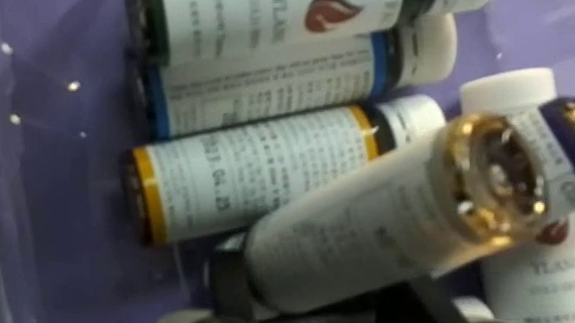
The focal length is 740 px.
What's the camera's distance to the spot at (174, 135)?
170 mm
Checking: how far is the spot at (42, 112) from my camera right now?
180 mm
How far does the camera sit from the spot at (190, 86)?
165 mm
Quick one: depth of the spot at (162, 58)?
154 mm
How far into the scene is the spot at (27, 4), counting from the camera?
181 mm
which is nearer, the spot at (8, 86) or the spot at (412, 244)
the spot at (412, 244)
